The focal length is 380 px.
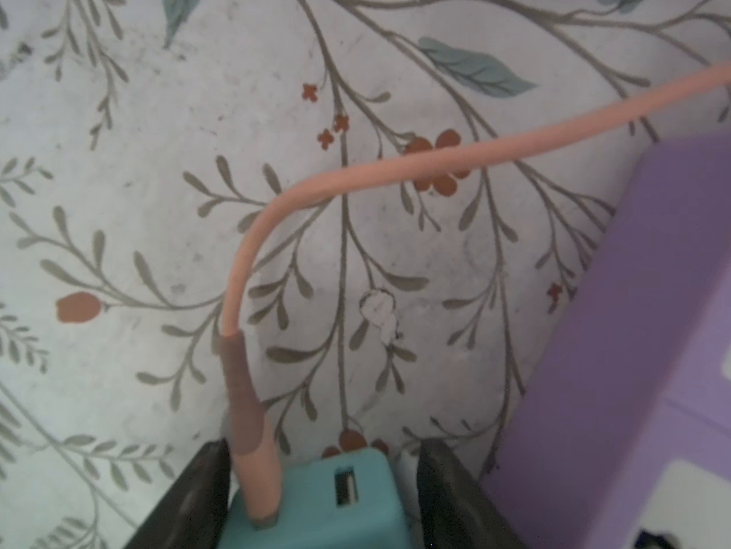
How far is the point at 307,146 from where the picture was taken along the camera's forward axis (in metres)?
0.09

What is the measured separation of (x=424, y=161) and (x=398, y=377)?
50 millimetres

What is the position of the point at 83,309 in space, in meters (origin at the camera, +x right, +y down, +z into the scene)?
(-0.069, 0.008, 0.088)

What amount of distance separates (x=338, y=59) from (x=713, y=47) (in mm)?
88

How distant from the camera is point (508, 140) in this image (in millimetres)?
93

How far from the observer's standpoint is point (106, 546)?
9.8 centimetres

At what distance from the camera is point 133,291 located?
3.49 inches

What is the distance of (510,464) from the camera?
0.10 m

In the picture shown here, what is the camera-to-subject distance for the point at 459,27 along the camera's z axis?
8.8cm

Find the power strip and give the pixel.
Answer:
(699,320)

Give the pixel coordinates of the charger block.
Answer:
(314,528)

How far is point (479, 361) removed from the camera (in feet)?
0.33

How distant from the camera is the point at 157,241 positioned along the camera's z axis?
88 mm

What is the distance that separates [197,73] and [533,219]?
0.282ft

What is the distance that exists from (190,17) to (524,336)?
107 millimetres

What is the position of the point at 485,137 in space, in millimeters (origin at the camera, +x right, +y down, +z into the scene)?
(28, -31, 92)

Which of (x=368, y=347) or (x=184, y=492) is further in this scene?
(x=368, y=347)
